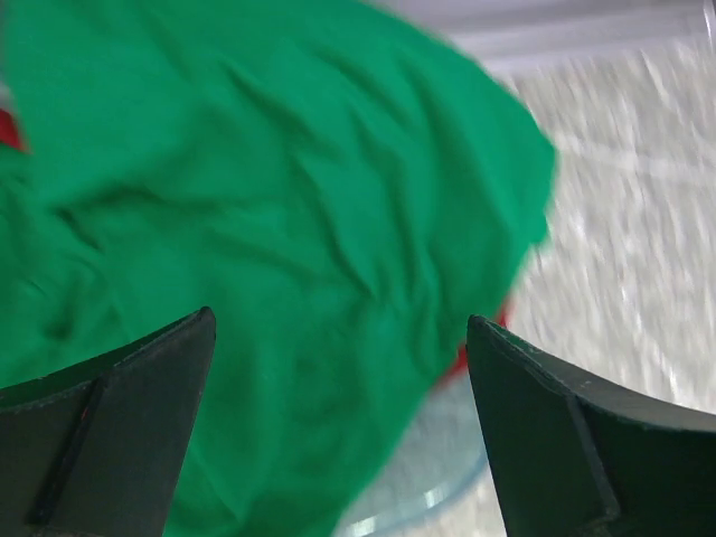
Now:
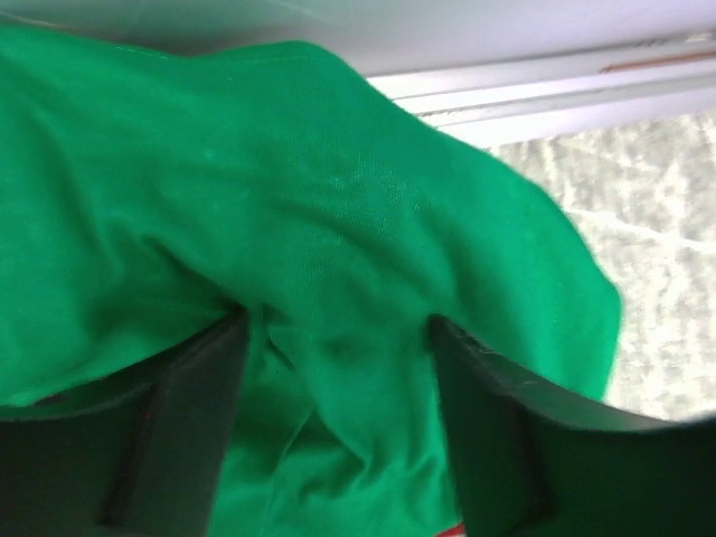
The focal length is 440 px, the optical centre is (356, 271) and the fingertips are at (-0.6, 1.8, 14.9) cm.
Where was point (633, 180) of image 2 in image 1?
[588, 107]
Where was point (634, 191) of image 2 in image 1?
[590, 116]
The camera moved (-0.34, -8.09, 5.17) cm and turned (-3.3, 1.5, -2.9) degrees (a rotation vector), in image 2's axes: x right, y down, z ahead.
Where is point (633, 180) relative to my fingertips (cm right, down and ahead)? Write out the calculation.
Match in image 1: (588, 107)
Lens distortion: small
Corrected for the turn = (588, 107) rotated by (3.3, -1.5, 2.9) degrees = (587, 92)
Shift in y = 92 - 180 = -88 px
Pixels from centre = 92 - 271 = -179 px
Depth = (focal length × move down - pixels from centre × move ahead) / shift = (440 × (-8.09) - (-179) × 5.17) / (-88) = (-3559.6 - (-925.43)) / (-88) = -2634.17 / (-88) = 29.9 cm
Right of the camera ≈ 19.1 cm
Down from the camera ≈ -6.3 cm
From the fingertips = (right, down, depth) - fingertips = (19.1, -6.3, 29.9) - (-0.6, 1.8, 14.9) = (19.7, -8.1, 15.0) cm
Between the fingers? no
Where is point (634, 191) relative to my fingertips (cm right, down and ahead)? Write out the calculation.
Match in image 1: (590, 116)
Lens distortion: small
Corrected for the turn = (590, 116) rotated by (3.3, -1.5, 2.9) degrees = (588, 101)
Shift in y = 101 - 191 = -90 px
Pixels from centre = 101 - 271 = -170 px
Depth = (focal length × move down - pixels from centre × move ahead) / shift = (440 × (-8.09) - (-170) × 5.17) / (-90) = (-3559.6 - (-878.9)) / (-90) = -2680.7 / (-90) = 29.8 cm
Right of the camera ≈ 19.1 cm
Down from the camera ≈ -5.5 cm
From the fingertips = (right, down, depth) - fingertips = (19.1, -5.5, 29.8) - (-0.6, 1.8, 14.9) = (19.7, -7.3, 14.9) cm
Between the fingers? no
